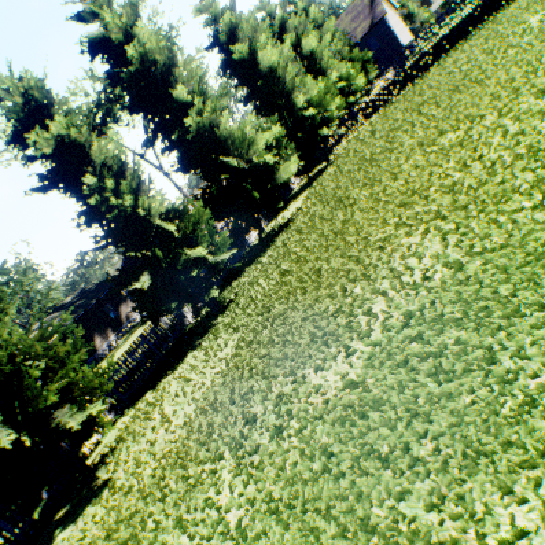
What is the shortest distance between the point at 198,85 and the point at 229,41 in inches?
362

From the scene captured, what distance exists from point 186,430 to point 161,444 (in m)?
1.08

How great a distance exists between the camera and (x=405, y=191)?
11.0m

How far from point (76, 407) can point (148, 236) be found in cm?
735

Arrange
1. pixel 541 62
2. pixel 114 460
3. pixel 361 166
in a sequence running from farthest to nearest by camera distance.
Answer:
pixel 361 166
pixel 541 62
pixel 114 460

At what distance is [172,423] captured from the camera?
31.2 feet

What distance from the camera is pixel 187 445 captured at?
24.6 feet

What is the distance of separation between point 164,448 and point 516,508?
23.0ft

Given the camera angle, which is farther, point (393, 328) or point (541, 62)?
point (541, 62)

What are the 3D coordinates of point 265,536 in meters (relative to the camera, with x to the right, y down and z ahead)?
(-0.08, 2.73, 4.30)

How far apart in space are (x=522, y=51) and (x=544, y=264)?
12.0 meters

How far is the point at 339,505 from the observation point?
3.98 metres

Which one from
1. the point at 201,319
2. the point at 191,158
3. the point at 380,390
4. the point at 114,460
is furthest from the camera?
the point at 191,158

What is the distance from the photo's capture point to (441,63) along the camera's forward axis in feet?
88.2

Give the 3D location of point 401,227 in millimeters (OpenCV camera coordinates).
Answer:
(2574, -870, 9303)

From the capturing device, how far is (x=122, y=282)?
14.9m

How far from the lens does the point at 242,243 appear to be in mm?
23694

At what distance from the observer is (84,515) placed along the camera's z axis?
28.2ft

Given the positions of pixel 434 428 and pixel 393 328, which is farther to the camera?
pixel 393 328

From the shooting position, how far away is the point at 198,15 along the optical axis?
27.7 meters

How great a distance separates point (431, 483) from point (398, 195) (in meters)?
8.50

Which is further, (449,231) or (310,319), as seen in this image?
(310,319)

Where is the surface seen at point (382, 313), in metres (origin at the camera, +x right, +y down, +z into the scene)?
(1.59, 0.63, 6.59)
